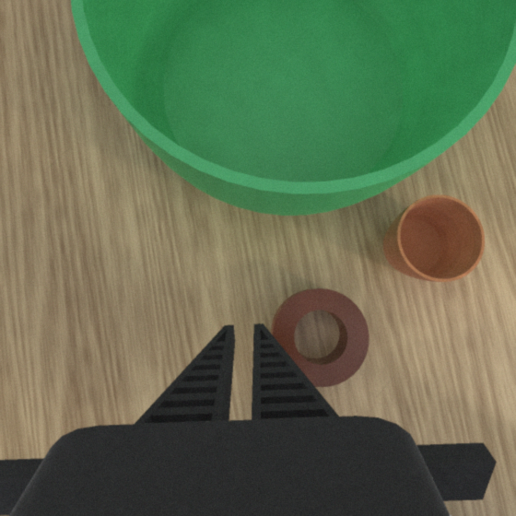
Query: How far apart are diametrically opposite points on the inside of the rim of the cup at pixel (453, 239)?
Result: ~4.7 cm.
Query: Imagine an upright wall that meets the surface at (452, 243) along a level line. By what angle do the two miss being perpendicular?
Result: ~78 degrees.
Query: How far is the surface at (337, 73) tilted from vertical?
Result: ~90 degrees.
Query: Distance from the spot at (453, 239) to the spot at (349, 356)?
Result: ~10.0 cm.
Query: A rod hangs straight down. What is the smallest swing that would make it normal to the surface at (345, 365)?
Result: ~0 degrees.
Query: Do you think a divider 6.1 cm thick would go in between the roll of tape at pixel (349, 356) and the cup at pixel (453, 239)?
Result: No.
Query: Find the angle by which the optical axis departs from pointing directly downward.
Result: ~6 degrees.
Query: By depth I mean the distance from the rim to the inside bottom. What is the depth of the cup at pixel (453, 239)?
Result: ~3.3 cm.
